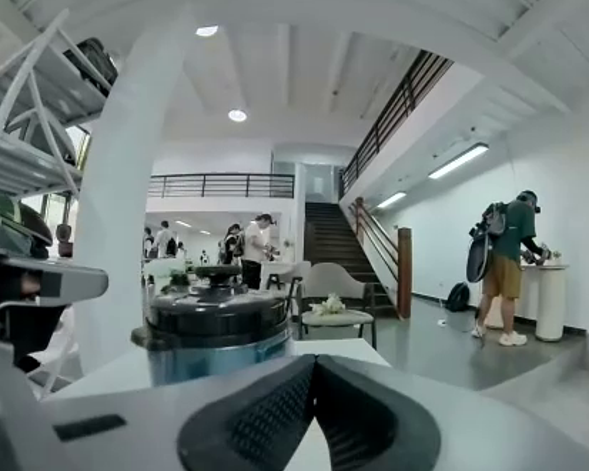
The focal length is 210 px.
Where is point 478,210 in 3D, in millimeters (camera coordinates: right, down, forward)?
(2784, -433, 2613)

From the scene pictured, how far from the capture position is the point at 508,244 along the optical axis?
1.473 m

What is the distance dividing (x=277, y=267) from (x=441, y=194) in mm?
3279

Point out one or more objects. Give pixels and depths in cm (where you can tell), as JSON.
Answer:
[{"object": "staircase", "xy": [327, 239]}, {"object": "cooker", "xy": [208, 327], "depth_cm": 26.9}]

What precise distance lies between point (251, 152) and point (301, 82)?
2601 millimetres

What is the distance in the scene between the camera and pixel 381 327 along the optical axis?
2.379 metres

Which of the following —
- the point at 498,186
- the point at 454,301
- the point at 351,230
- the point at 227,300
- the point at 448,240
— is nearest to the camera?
the point at 227,300

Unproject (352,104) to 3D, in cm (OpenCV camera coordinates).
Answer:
(179.2, -424.3, 626.9)

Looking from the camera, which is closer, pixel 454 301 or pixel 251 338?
pixel 251 338

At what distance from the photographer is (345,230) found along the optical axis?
16.346 feet

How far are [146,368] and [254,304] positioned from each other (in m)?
0.447

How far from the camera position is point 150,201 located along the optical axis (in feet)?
20.803

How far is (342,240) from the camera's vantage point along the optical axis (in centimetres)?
458.4

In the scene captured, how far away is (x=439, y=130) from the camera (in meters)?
2.118

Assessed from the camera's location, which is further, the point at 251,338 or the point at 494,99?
the point at 494,99

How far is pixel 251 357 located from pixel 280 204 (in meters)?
6.409

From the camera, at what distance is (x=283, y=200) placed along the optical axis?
6589 millimetres

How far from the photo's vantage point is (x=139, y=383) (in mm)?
390
